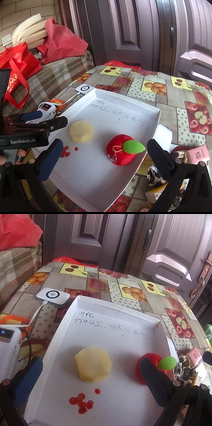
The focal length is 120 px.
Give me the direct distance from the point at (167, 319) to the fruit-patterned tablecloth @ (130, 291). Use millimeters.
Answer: 188mm.
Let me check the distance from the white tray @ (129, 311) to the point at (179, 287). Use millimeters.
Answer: 897mm.
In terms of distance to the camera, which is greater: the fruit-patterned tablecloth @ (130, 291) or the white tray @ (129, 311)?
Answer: The fruit-patterned tablecloth.
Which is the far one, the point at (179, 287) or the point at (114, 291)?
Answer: The point at (179, 287).
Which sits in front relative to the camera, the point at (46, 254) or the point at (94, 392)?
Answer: The point at (94, 392).
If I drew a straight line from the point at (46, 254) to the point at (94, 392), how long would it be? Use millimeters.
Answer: 758mm.
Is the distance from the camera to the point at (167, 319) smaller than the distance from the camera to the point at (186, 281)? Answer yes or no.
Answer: Yes.
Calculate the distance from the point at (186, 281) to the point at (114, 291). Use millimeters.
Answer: 852mm.
